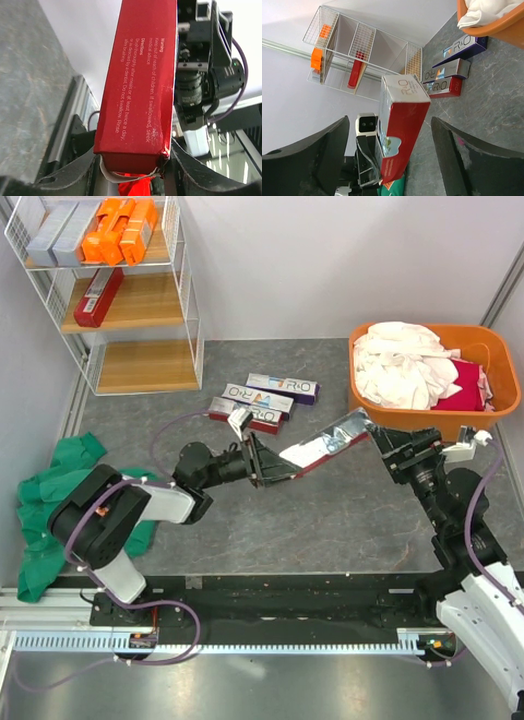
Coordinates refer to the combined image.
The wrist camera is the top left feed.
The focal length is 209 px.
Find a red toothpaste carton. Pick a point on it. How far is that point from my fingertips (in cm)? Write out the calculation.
Where the fingertips would meet: at (136, 140), depth ~ 14.9 cm
Red toothpaste carton: at (139, 76), depth ~ 11.7 cm
Ahead = object depth - fingertip depth = 11.7 - 14.9 = -3.2 cm
Right of the fingertips ~ 0.2 cm
Down from the fingertips ~ -4.0 cm
Distance = sqrt(ahead**2 + right**2 + down**2) = sqrt((-3.2)**2 + 0.2**2 + (-4.0)**2) = 5.1 cm
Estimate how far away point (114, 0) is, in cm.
57.9
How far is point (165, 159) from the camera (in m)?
0.104
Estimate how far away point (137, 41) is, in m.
0.129
